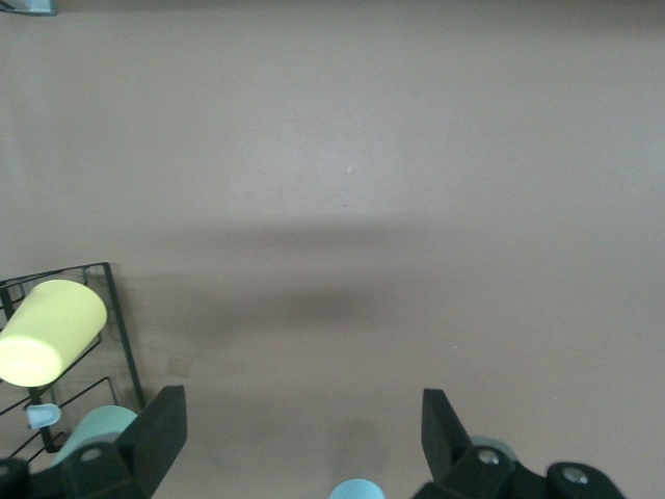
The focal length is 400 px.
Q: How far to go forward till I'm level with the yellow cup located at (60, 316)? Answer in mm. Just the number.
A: 210
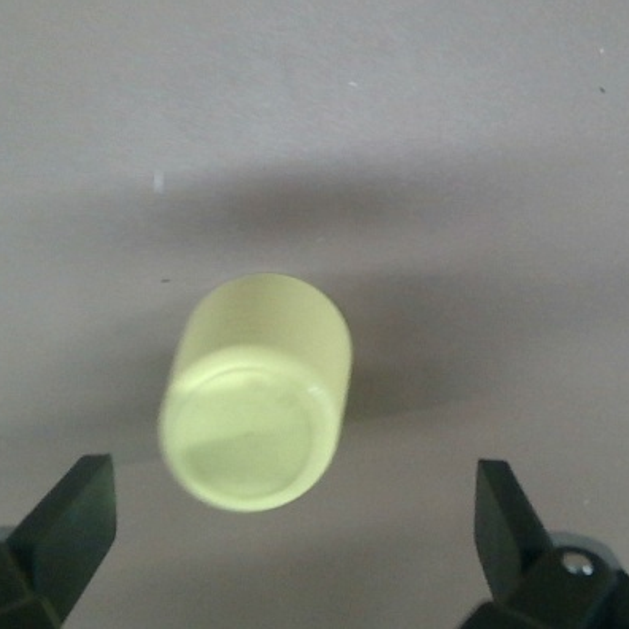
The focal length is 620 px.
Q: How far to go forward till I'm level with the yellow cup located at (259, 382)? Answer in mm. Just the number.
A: 28
